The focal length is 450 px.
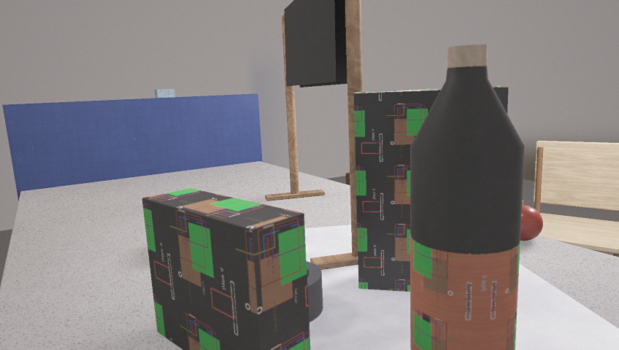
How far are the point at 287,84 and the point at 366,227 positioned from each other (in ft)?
1.88

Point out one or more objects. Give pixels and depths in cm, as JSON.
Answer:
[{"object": "bottle", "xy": [466, 214], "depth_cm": 33.5}, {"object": "box", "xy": [227, 272], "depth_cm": 41.5}]

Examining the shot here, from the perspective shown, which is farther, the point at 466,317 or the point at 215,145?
the point at 215,145

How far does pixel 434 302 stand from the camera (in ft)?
1.18

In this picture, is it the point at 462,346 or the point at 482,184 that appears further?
the point at 462,346

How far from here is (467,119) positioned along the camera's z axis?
1.094 ft

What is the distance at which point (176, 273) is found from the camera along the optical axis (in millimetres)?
486

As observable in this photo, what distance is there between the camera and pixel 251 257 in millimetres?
385

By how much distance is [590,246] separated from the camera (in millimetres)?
1930

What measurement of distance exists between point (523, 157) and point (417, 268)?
4.78 inches

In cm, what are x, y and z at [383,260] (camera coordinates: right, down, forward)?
(10.3, 12.0, 62.5)

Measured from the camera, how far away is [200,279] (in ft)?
1.48

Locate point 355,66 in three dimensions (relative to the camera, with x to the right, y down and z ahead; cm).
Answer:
(7.0, -16.3, 67.5)

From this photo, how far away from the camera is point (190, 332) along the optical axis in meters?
0.48

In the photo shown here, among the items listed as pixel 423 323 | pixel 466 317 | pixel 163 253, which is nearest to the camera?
pixel 466 317

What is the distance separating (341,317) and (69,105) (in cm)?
132.7

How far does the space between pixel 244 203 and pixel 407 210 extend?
243 mm

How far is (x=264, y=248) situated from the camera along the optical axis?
1.279 feet
